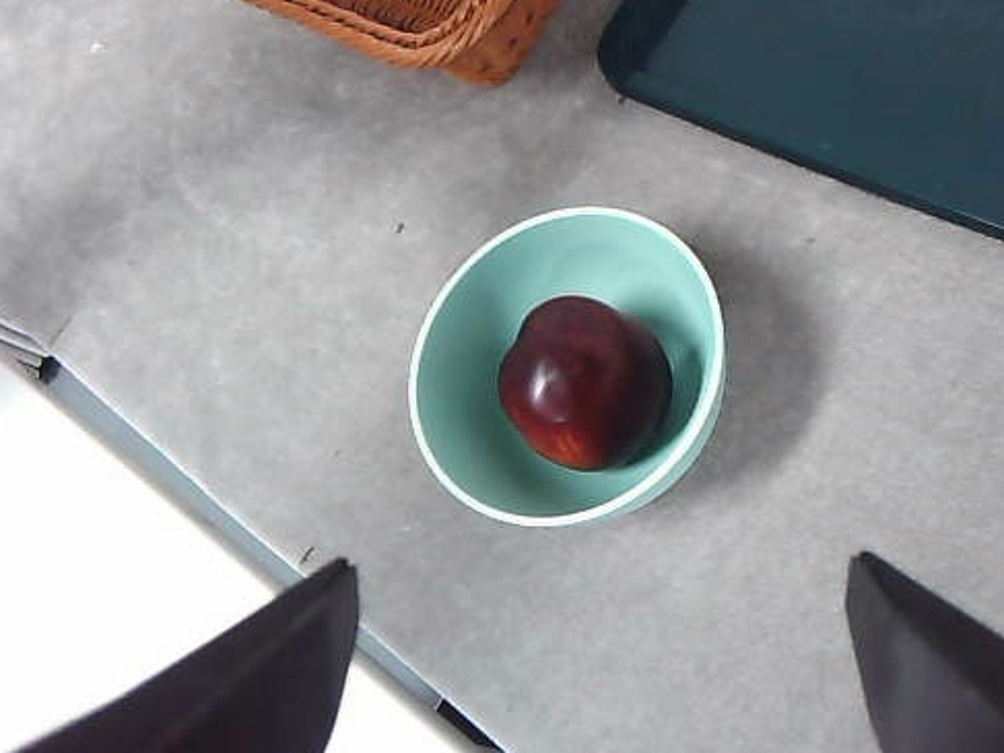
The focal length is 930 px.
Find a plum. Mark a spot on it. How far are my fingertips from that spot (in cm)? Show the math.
Where the fingertips would meet: at (609, 585), depth ≈ 12.3 cm
Plum: at (584, 380), depth ≈ 32.0 cm
Forward = object depth − fingertip depth = 32.0 − 12.3 = 19.7 cm
Right of the fingertips ≈ -0.7 cm
Down from the fingertips ≈ -2.3 cm
Distance = √(forward² + right² + down²) = √(19.7² + (-0.7)² + (-2.3)²) = 19.8 cm
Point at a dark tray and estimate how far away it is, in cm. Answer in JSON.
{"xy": [957, 56], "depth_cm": 37.0}
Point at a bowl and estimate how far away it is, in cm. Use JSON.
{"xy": [466, 335], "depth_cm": 37.4}
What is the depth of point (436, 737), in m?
0.35
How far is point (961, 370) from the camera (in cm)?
33.0
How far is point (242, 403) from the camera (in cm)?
44.6
